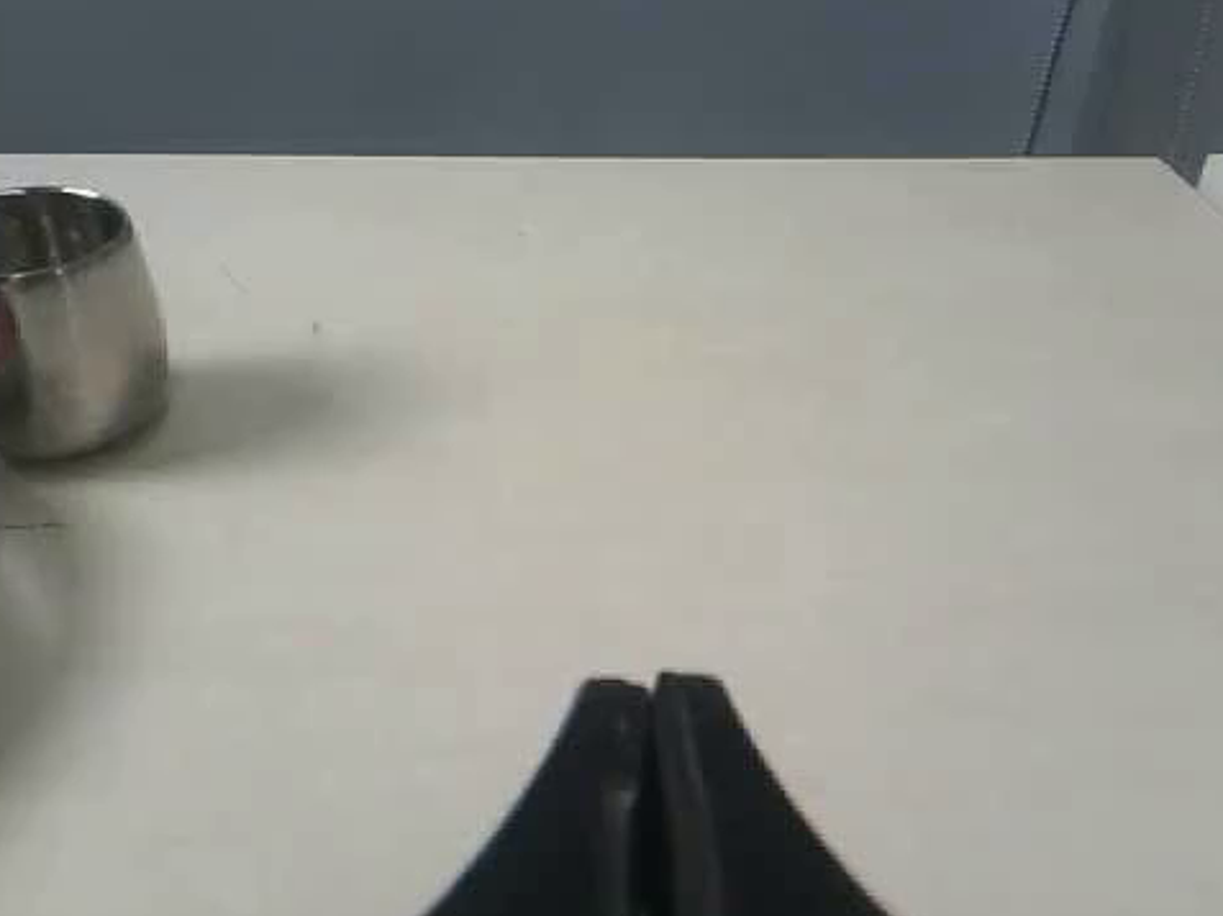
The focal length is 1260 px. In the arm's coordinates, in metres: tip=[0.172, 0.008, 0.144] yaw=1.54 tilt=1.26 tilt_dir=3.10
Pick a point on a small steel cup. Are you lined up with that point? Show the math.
Small steel cup: pixel (39, 322)
Where the gripper would land, going straight down: below the image
Gap right in the image ~ -0.187 m
Gap up in the image ~ 0.260 m
Image right, in the arm's axes = (cos(yaw), sin(yaw)) = (cos(1.54), sin(1.54)) = (0.031, 1.000)
Image up, in the arm's axes = (-sin(yaw), cos(yaw)) = (-1.000, 0.031)
Move = gap right * image right + gap up * image up = -0.187 * (0.031, 1.000) + 0.260 * (-1.000, 0.031) = (-0.266, -0.179) m
Goal = tip + move = (0.172, 0.008) + (-0.266, -0.179) = (-0.094, -0.171) m
Distance to move = sqrt((-0.266)**2 + (-0.179)**2) = 0.321 m
Lined up (within 0.02 m)? 0.321 >= 0.02, so no
